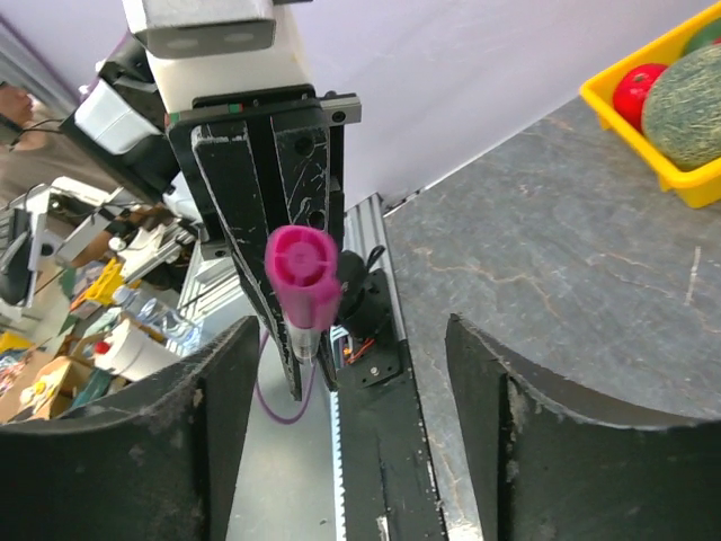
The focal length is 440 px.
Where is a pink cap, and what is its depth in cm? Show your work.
Pixel: (301, 254)
Edges: (271, 281), (335, 275)
Span in the image = √((335 - 271)² + (281 - 275)²) = 64 px
Actual span ≈ 1.2 cm
Distance = focal length × actual span / span in the image = 440 × 1.2 / 64 = 8.2 cm
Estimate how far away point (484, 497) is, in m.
0.104
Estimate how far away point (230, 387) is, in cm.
10.5
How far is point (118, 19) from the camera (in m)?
0.657
